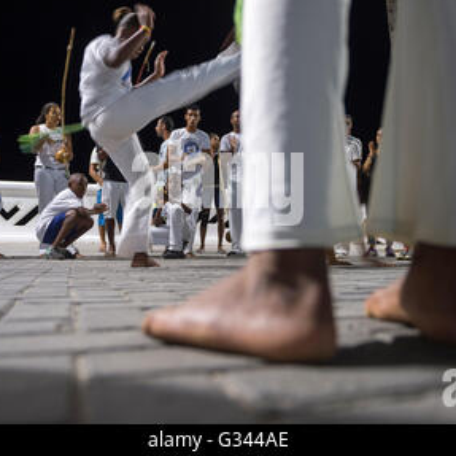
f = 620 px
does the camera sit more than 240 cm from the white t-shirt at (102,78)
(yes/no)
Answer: Yes.
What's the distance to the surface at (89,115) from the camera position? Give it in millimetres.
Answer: 4278 mm.
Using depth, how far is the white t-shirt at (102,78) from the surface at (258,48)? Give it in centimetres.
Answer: 247 cm.
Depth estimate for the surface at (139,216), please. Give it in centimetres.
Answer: 458 cm.
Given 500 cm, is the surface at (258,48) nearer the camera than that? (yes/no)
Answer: Yes.
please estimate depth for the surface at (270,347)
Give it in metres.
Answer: 1.88 m.
